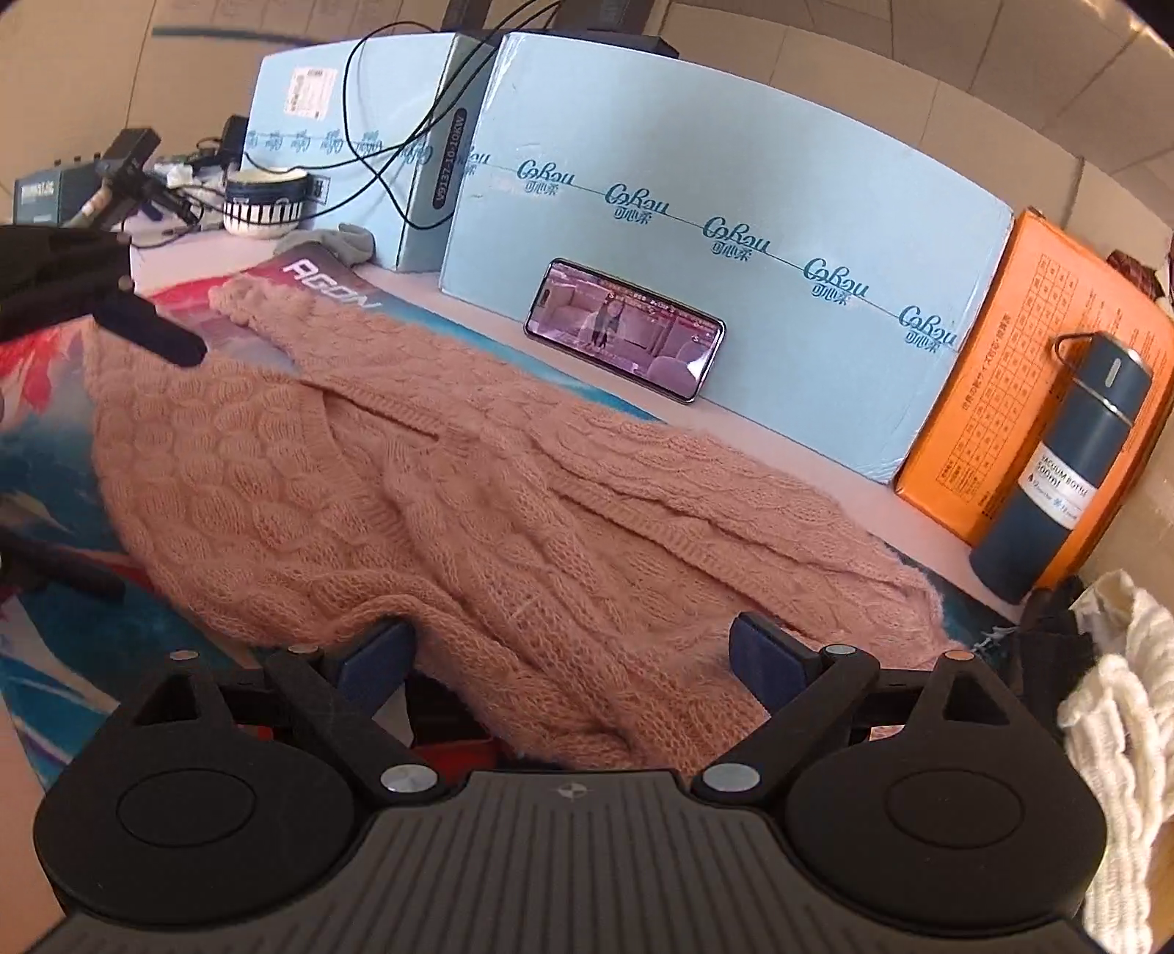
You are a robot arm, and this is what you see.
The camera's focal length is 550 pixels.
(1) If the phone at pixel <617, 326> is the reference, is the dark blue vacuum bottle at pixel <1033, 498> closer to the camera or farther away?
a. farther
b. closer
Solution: b
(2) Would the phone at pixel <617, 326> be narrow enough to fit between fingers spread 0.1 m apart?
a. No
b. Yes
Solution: b
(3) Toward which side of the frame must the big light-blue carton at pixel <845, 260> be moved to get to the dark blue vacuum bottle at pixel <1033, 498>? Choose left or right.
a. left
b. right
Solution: b
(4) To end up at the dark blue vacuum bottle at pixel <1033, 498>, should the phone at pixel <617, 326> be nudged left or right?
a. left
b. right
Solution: b
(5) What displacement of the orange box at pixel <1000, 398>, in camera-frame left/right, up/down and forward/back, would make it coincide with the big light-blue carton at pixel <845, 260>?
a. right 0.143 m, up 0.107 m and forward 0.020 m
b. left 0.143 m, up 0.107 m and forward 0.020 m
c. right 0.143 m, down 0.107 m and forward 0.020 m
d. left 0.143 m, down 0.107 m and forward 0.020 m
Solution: b
